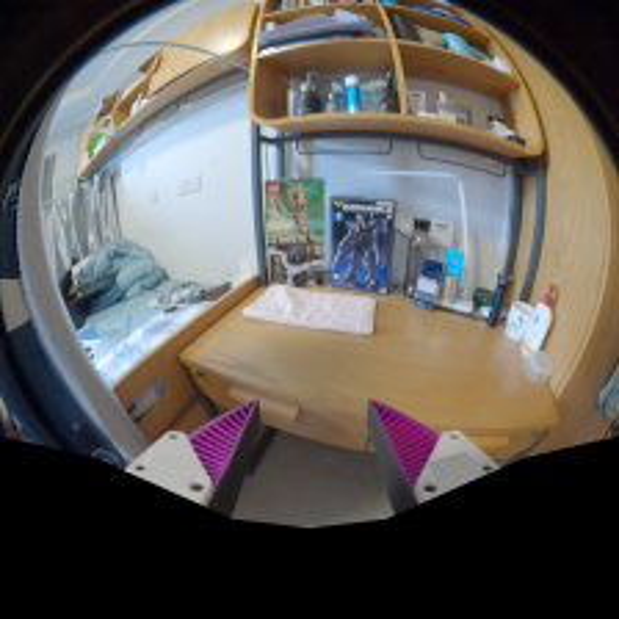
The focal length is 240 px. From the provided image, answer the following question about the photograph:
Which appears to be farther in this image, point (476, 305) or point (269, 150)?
point (269, 150)

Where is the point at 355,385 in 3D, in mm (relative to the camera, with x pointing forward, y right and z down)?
(439, 86, 146)

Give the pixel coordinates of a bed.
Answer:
(125, 305)

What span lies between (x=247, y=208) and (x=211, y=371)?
2.521 ft

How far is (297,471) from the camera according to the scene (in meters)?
0.92

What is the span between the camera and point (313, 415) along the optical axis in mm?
428

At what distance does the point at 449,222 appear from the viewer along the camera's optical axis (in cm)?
68.1

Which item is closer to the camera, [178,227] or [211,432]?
[211,432]

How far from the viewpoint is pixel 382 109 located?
43.1 cm

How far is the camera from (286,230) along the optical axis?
76.3 cm

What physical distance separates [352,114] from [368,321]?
54.4 centimetres

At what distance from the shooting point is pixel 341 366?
486mm

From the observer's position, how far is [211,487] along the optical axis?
2.43 inches

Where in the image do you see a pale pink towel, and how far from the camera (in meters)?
(310, 310), 0.663 meters

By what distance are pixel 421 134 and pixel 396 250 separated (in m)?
0.44

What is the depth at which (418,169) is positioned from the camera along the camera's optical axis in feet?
2.22

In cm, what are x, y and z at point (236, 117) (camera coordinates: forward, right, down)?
(78.7, -33.2, -86.1)

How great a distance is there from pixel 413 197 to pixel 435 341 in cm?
51.1

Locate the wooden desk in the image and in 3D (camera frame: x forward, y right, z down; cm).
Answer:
[388, 366], at (48.1, 16.4, 12.0)

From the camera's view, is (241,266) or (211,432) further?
(241,266)
